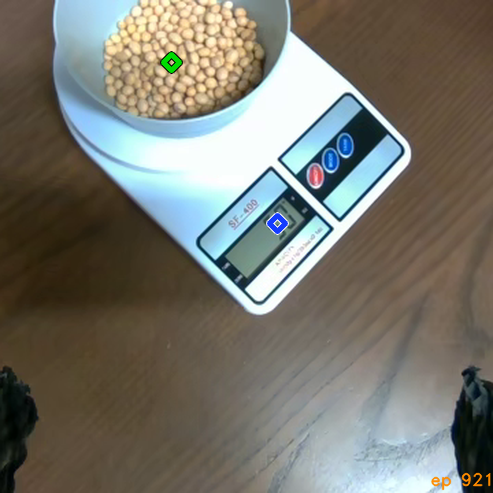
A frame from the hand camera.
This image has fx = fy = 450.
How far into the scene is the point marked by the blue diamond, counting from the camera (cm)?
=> About 27.2 centimeters
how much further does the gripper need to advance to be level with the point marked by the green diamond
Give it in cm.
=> About 20.1 centimeters
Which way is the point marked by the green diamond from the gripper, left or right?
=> Left
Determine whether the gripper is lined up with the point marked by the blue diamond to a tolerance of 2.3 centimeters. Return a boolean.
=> False
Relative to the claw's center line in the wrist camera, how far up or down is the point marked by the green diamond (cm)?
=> 5.5 centimeters up
